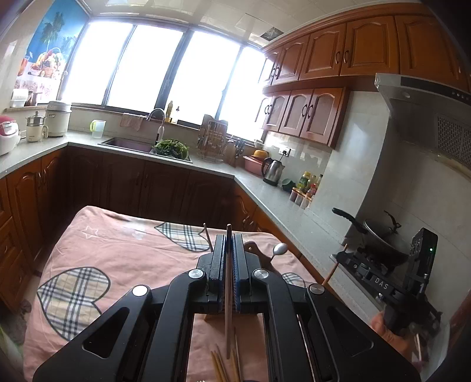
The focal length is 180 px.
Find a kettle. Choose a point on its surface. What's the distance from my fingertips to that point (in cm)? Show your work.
Where the fingertips would meet: pixel (226, 240), depth ≈ 13.1 cm
Kettle: pixel (272, 174), depth ≈ 160.2 cm
Forward = object depth - fingertip depth = 160.2 - 13.1 = 147.1 cm
Right of the fingertips ≈ 41.3 cm
Down from the fingertips ≈ -20.2 cm
Total distance = √(forward² + right² + down²) = √(147.1² + 41.3² + (-20.2)²) = 154.1 cm
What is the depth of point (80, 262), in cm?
31.5
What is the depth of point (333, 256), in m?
0.63
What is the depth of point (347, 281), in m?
0.50
